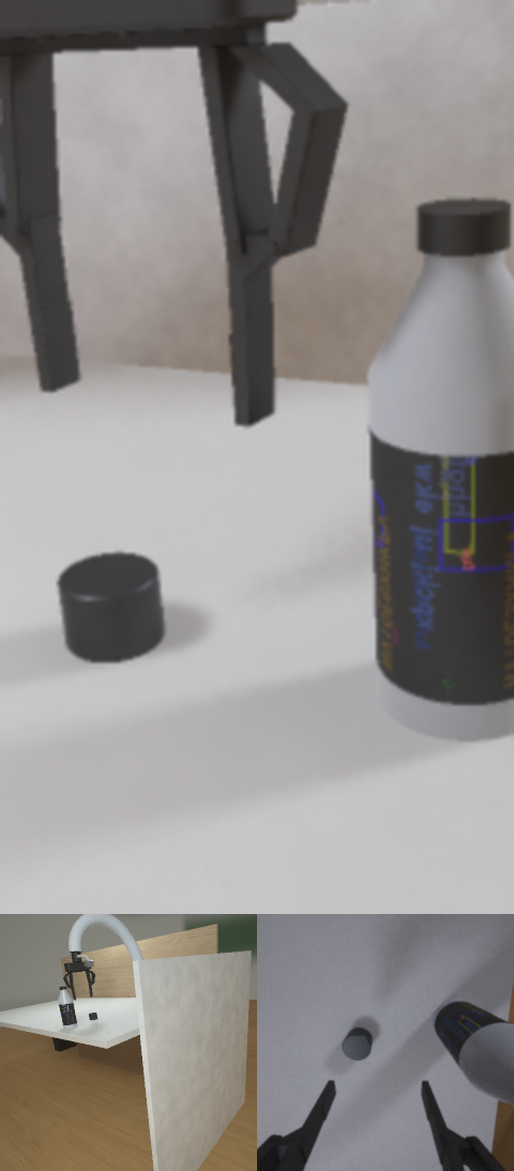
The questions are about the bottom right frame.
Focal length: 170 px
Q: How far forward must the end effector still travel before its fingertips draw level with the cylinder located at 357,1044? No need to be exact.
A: 8 cm.
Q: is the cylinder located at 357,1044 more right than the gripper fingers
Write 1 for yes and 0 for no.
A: 0
